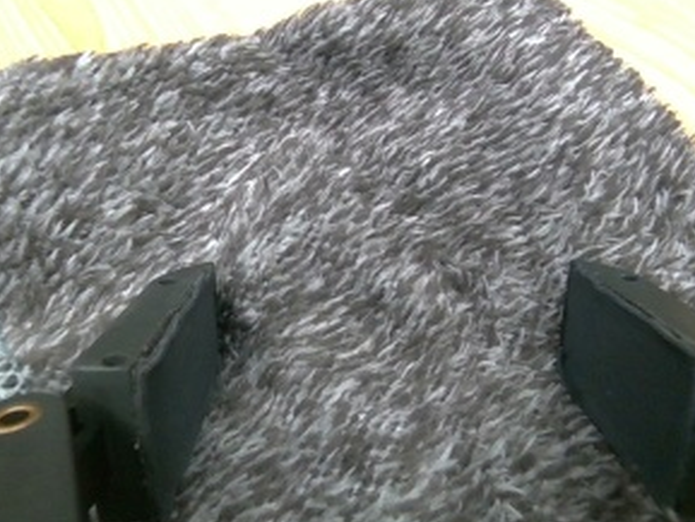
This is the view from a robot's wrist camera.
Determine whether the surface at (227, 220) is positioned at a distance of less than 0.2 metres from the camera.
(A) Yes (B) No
A
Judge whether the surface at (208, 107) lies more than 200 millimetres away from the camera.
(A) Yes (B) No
B
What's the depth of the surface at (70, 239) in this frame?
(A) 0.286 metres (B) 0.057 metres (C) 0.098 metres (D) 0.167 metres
C
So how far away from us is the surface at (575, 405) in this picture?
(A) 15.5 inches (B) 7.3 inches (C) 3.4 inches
C
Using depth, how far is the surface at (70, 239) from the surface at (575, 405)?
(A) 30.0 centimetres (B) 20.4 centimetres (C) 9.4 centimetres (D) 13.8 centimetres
C
